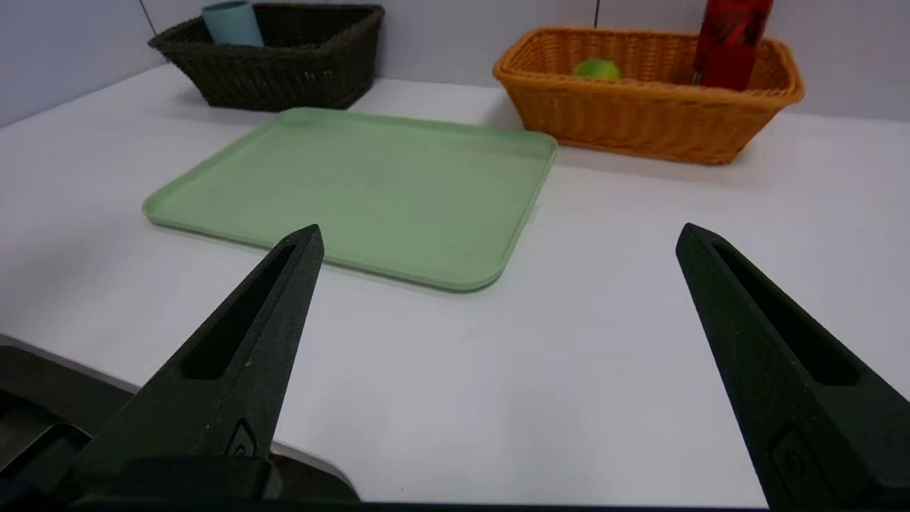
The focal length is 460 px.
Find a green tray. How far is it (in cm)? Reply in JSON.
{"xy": [415, 189], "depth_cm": 47.2}
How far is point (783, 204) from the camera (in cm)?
42.1
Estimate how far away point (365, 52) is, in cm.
64.0
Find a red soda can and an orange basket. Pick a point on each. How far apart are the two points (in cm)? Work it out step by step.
Red soda can: pixel (725, 75), depth ≈ 45.9 cm
Orange basket: pixel (645, 116), depth ≈ 45.6 cm
Gap in the image plane ≈ 9.2 cm
Depth gap = 45.9 - 45.6 = 0.3 cm
Distance = sqrt(gap in the image plane^2 + depth gap^2) = sqrt(9.2^2 + 0.3^2) = 9.2 cm
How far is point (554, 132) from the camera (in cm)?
52.2
